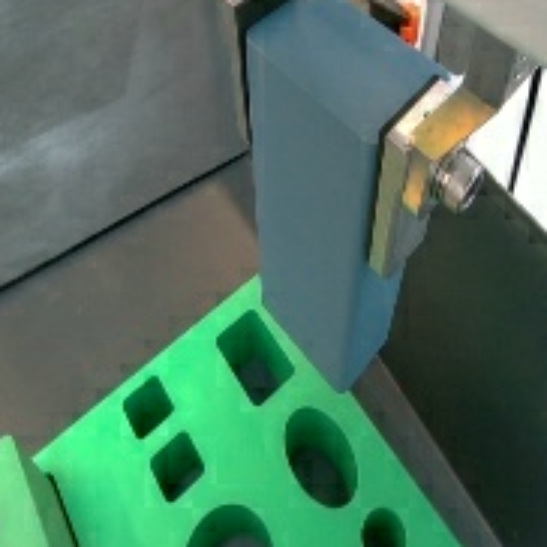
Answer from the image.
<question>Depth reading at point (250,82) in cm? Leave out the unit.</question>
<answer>13.5</answer>
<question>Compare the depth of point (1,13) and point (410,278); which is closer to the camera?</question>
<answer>point (410,278)</answer>
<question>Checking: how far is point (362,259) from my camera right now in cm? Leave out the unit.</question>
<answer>13.8</answer>
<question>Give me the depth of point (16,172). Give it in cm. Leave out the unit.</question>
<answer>42.8</answer>
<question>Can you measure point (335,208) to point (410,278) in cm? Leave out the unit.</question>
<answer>22.6</answer>
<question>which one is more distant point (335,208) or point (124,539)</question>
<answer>point (124,539)</answer>
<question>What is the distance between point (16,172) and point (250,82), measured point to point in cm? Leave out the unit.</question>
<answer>36.8</answer>
